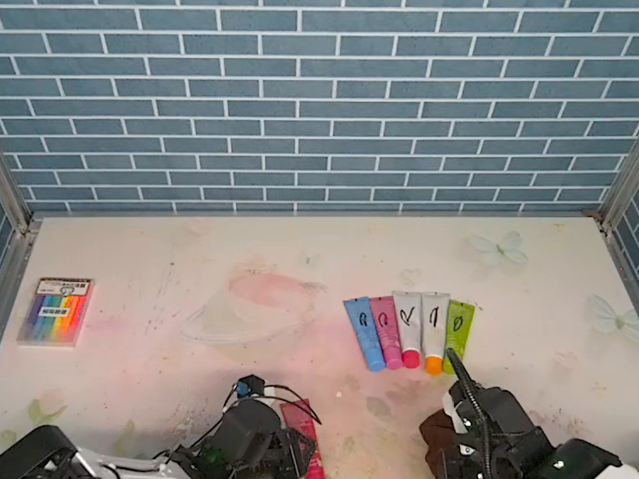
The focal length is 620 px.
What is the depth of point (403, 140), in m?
1.13
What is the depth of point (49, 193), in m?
1.22
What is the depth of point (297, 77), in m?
1.03
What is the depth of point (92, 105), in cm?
106.9
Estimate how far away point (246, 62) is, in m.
1.01
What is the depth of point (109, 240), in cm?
120.7
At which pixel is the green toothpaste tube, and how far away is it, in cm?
(460, 315), 107.4 cm
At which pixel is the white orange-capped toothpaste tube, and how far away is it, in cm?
(435, 306), 107.2 cm
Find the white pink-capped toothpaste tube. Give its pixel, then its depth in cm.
(407, 304), 108.3 cm
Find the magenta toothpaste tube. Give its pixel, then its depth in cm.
(384, 307), 108.7 cm
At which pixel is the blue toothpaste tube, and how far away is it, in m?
(361, 311), 1.071 m
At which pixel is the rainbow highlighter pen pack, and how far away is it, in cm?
(55, 315), 105.7 cm
